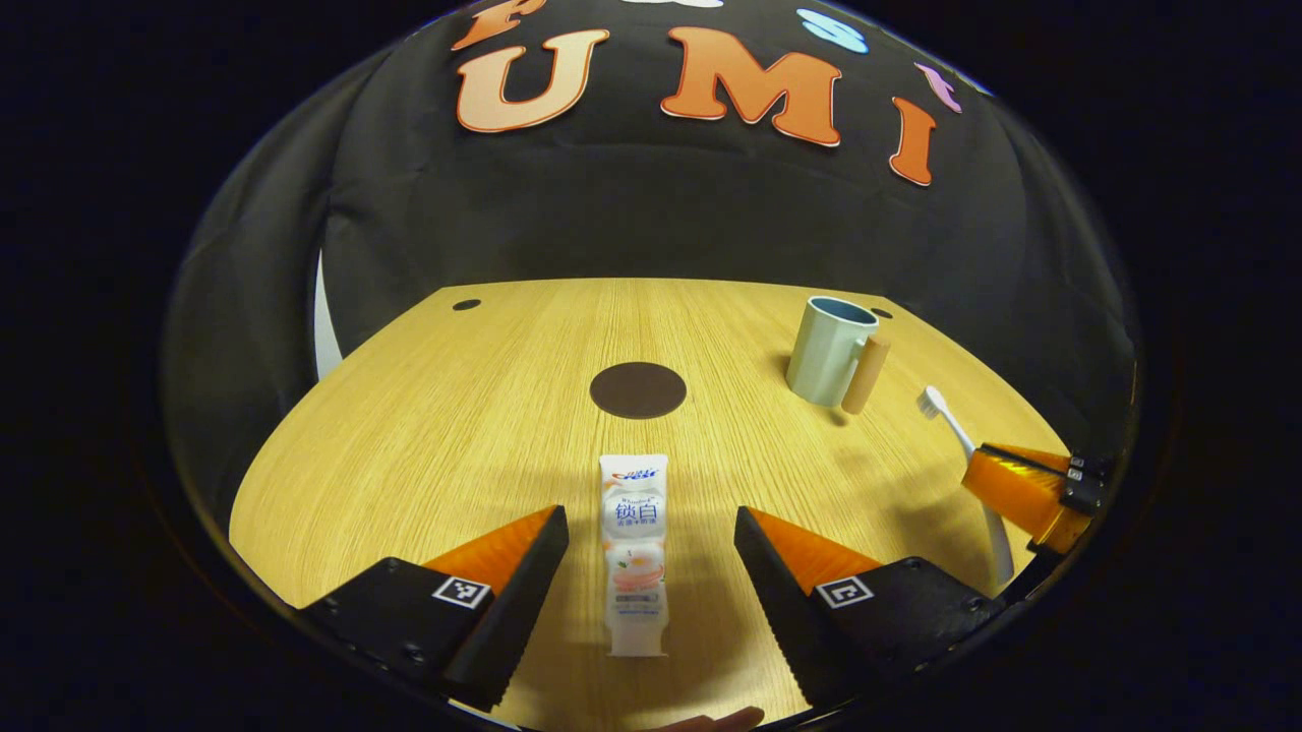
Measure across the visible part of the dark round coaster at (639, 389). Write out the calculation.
Physical size: about 10.3 cm
Edge pixels: (589, 390), (687, 390)
Size in the image = 687 - 589 = 98 px
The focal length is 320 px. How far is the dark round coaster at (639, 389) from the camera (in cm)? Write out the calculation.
Distance = focal length * physical size / size in the image = 320 * 10.3 / 98 = 33.6 cm
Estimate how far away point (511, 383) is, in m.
0.348
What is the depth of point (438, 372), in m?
0.367
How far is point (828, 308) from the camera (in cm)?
31.7
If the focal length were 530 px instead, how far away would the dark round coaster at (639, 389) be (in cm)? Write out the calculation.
Distance = focal length * physical size / size in the image = 530 * 10.3 / 98 = 55.7 cm
